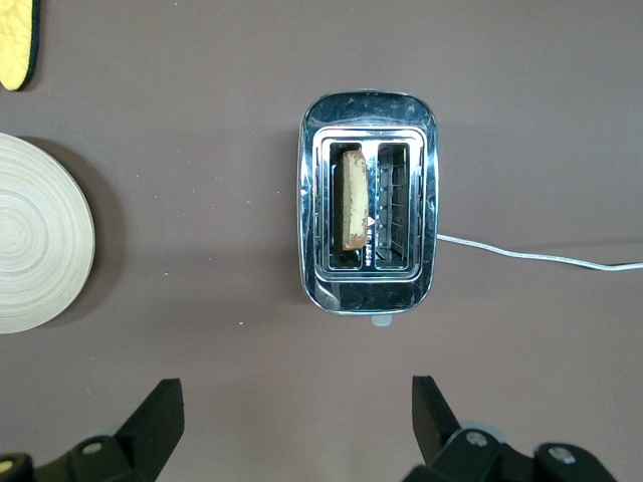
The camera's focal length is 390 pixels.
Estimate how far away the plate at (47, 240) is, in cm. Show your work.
Actual span ≈ 26.0 cm
Opposite edges: (47, 154), (47, 320)
Span in pixels = 320 - 154 = 166 px
Distance from the camera = focal length × actual span / span in pixels = 390 × 26.0 / 166 = 61.1 cm
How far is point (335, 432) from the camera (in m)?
0.654
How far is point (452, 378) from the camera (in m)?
0.644
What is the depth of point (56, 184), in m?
0.566
